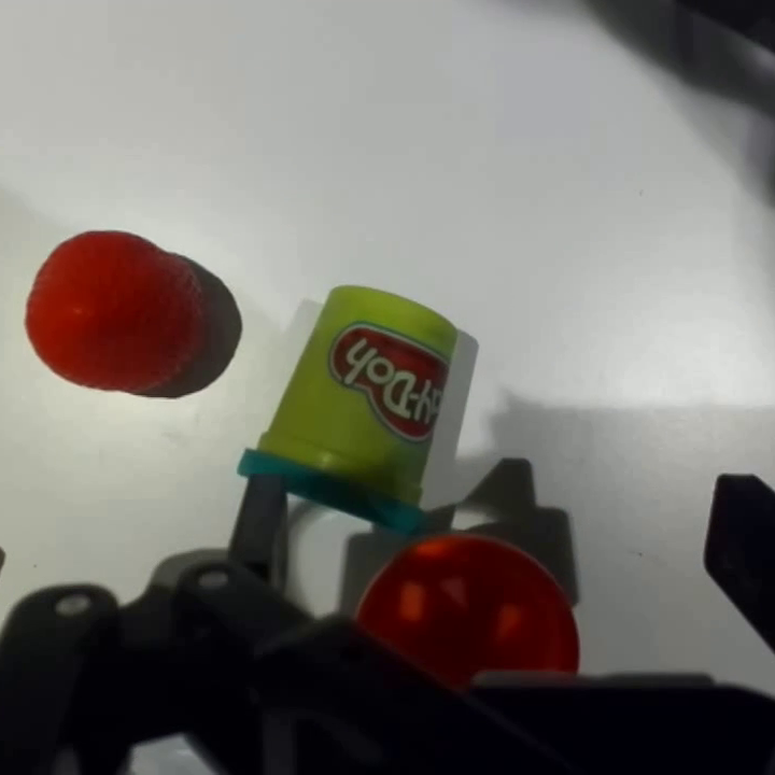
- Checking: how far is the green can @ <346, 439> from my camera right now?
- Roughly 190 mm
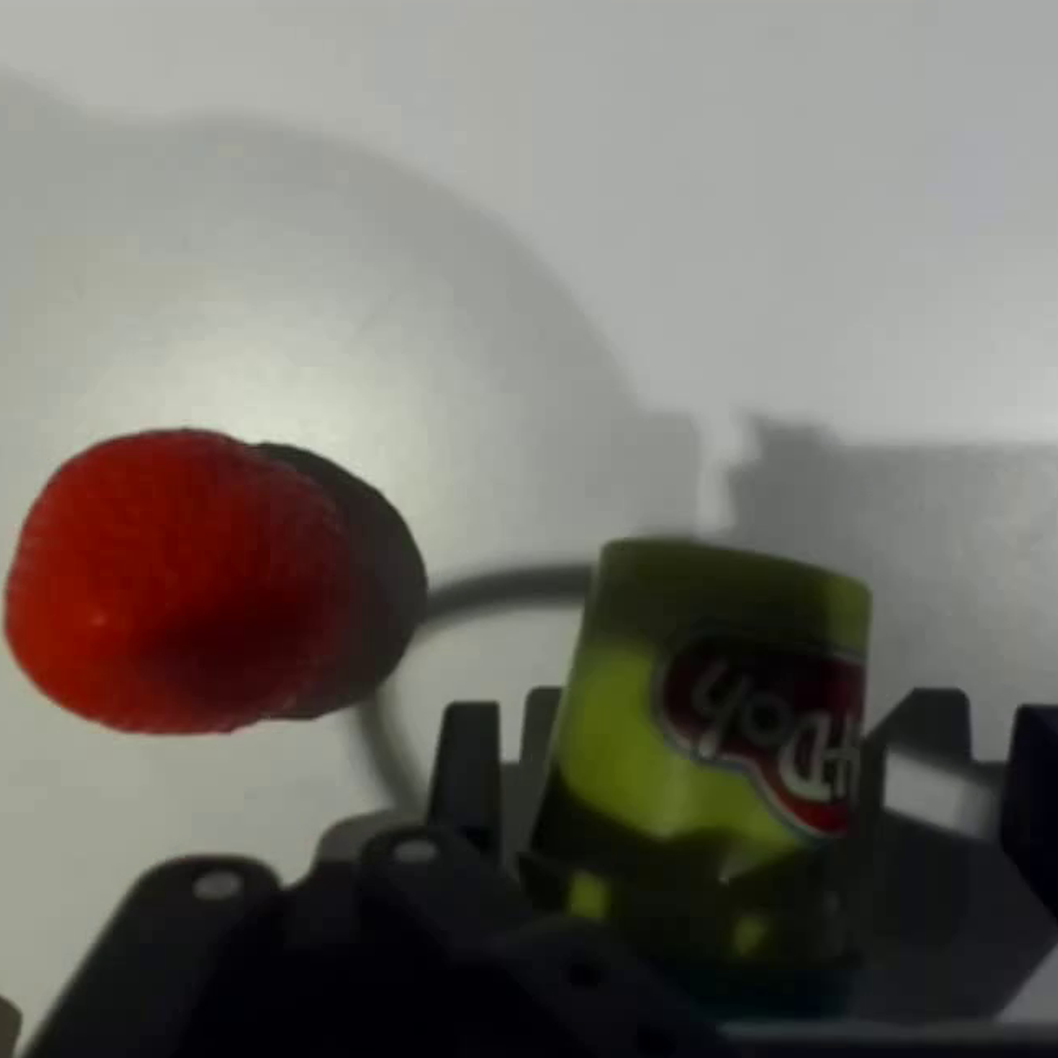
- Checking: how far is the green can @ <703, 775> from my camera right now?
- Roughly 145 mm
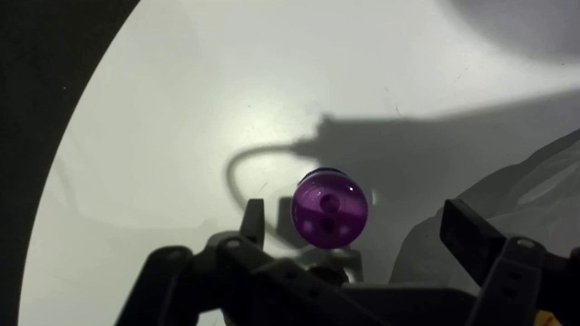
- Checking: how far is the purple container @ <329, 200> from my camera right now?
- Roughly 192 mm
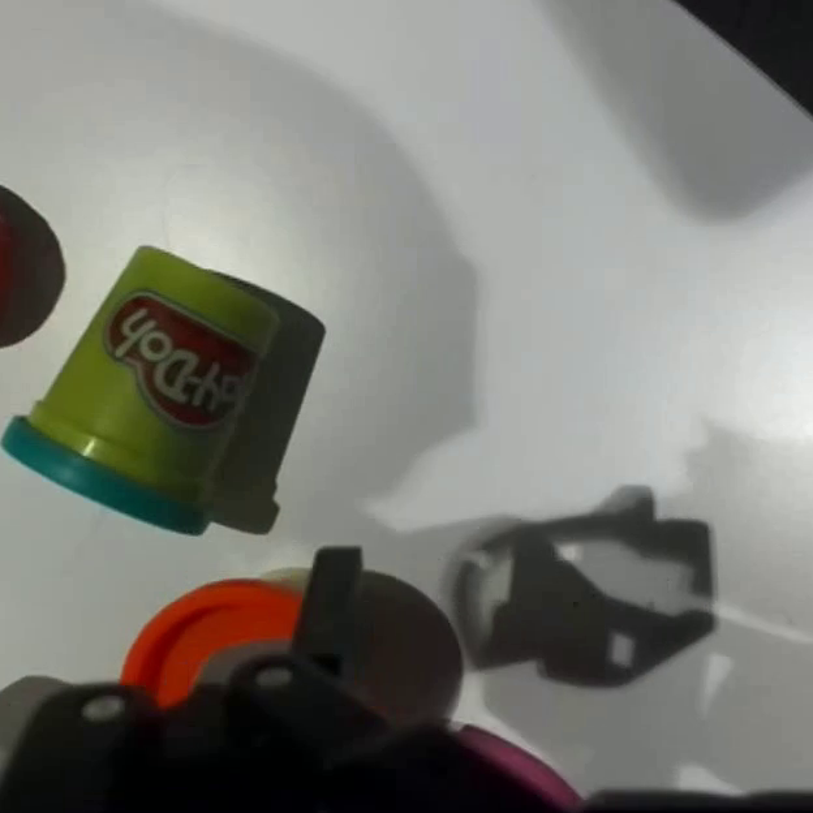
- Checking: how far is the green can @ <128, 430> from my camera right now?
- Roughly 209 mm
